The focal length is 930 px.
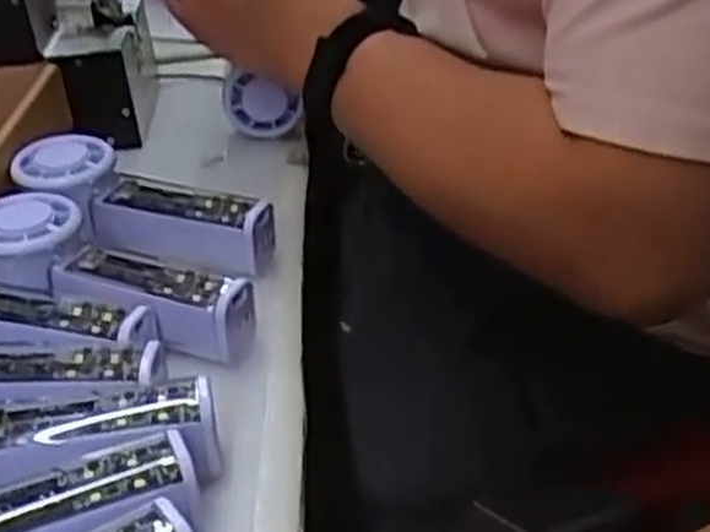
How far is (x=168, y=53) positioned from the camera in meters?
0.863

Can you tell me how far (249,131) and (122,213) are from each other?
0.179 metres

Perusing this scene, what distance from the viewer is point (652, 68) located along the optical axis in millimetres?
391

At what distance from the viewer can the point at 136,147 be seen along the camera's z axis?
2.274ft

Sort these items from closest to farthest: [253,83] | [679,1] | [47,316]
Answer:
[679,1] → [47,316] → [253,83]

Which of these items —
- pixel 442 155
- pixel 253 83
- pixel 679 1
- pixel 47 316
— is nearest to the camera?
pixel 679 1

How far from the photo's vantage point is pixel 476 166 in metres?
0.588

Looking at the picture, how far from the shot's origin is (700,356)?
0.593 m

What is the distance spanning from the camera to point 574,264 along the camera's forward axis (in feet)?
1.407

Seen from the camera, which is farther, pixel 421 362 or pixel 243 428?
pixel 421 362

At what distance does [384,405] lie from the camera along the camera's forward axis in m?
0.595

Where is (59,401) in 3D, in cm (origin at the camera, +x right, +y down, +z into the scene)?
(-12.2, 5.6, 38.0)

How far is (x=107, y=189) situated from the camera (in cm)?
52.9

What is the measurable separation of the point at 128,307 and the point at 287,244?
137mm

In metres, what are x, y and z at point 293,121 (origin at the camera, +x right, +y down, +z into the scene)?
(-0.044, -0.103, 0.664)

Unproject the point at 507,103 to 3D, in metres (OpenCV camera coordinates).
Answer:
(0.080, -0.086, 0.493)

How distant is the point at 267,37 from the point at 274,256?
23.0 cm

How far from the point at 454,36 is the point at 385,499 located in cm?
33.6

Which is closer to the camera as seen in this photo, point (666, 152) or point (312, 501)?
point (666, 152)

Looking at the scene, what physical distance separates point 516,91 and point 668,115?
0.107 m

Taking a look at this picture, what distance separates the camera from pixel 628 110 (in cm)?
39.4

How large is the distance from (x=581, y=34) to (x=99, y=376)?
25.4cm
